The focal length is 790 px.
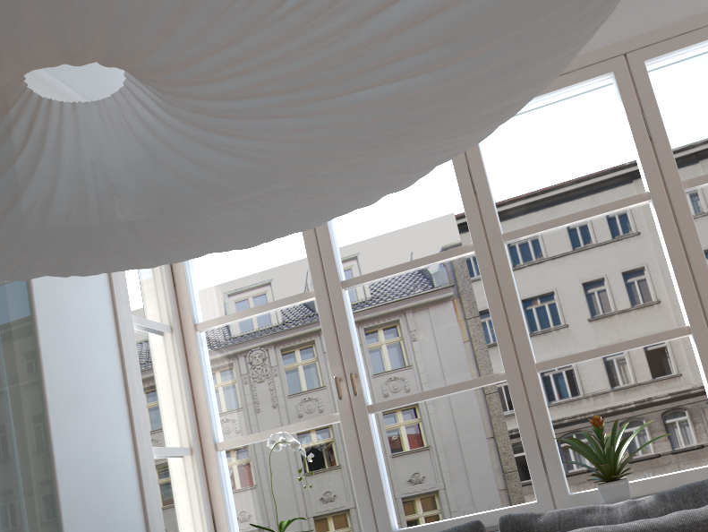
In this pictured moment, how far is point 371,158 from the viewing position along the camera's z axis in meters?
1.10

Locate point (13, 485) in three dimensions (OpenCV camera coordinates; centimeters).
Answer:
(-98, 63, 224)

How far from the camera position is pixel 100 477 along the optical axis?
2.63 metres

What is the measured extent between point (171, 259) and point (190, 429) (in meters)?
2.09

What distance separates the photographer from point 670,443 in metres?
52.1

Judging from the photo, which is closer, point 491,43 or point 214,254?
point 491,43

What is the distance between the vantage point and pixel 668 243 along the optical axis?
293cm

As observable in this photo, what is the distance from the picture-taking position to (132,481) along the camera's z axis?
9.14 ft

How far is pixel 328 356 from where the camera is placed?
3.24m

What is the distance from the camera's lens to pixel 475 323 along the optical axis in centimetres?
5911

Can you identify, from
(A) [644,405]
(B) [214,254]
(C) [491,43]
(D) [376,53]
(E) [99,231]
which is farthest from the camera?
(A) [644,405]

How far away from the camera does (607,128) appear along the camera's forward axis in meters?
26.8

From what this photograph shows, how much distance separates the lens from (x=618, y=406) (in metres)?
54.4

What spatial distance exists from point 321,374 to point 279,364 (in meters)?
3.71

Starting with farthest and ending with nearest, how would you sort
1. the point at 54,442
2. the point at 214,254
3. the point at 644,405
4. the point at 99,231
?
the point at 644,405, the point at 214,254, the point at 54,442, the point at 99,231

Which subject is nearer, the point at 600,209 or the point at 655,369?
the point at 600,209

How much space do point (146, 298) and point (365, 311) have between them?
27.3m

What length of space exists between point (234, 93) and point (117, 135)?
0.21 m

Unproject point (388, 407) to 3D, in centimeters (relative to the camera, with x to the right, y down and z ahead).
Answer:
(14, 57, 313)

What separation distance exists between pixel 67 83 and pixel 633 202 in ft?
7.25

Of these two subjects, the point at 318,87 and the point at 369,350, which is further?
the point at 369,350

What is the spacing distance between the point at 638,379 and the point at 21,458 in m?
56.2

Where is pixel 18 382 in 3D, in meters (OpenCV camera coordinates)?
(-1.02, 0.35, 2.40)
